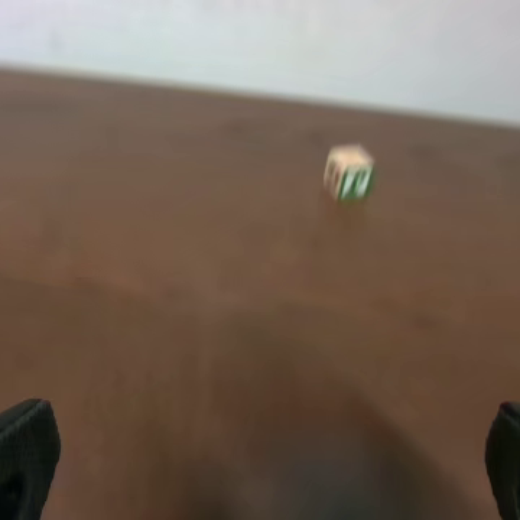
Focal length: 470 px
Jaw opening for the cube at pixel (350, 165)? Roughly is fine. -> Around 0.04 metres.
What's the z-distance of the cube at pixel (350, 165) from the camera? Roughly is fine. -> Around 0.39 metres.
